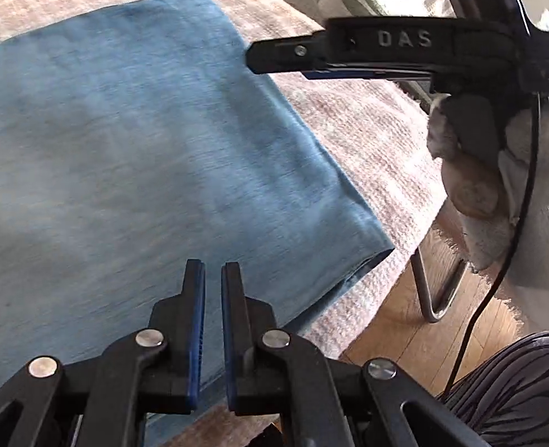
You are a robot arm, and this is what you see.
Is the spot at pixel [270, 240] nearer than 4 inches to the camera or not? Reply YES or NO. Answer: NO
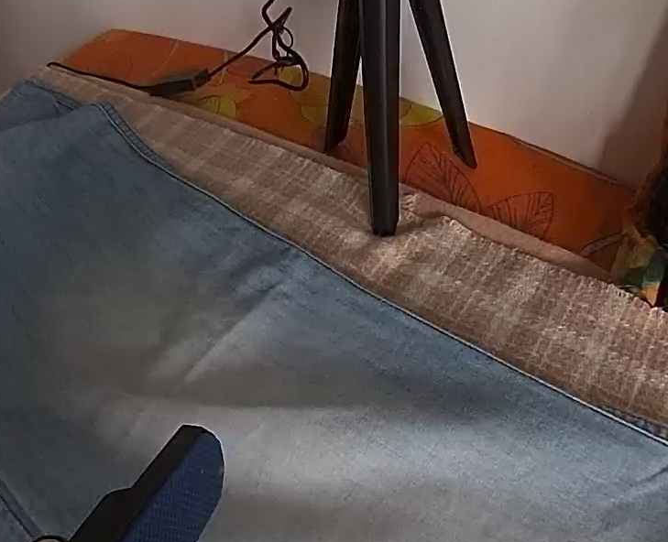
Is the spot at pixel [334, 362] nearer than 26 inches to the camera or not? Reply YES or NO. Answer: YES
